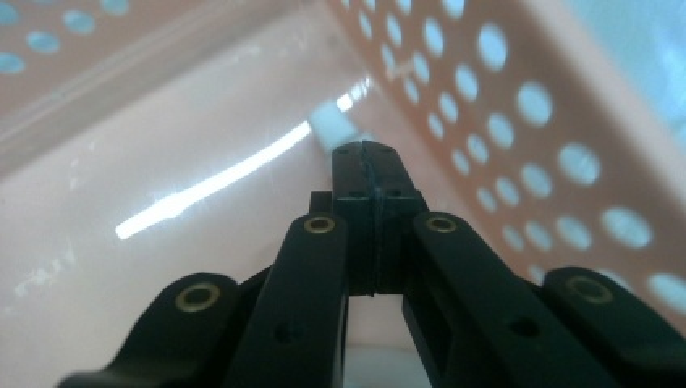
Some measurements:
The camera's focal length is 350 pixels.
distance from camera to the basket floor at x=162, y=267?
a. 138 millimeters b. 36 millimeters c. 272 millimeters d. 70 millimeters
a
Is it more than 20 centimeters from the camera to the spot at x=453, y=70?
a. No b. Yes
a
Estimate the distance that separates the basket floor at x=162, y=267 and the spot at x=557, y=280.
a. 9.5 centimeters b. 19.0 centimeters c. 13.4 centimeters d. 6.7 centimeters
c
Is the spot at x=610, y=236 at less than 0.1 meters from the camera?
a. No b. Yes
b
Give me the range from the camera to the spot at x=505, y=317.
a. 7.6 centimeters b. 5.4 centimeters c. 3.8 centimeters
b
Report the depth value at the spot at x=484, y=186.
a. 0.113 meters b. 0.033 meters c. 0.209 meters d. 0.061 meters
a
